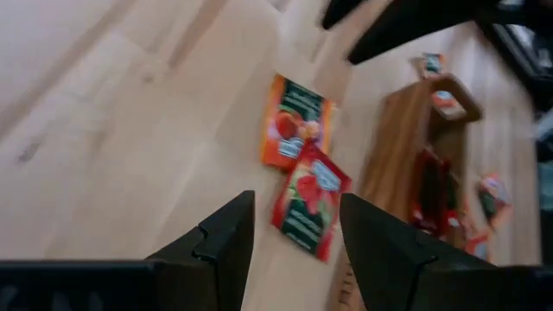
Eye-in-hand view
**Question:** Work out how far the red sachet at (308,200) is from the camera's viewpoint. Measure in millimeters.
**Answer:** I'd say 215 millimeters.

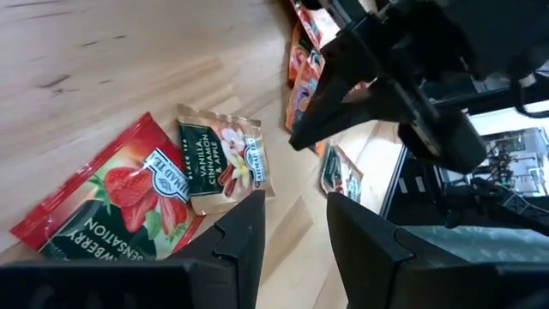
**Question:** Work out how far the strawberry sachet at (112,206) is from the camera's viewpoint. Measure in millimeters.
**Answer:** I'd say 127 millimeters.

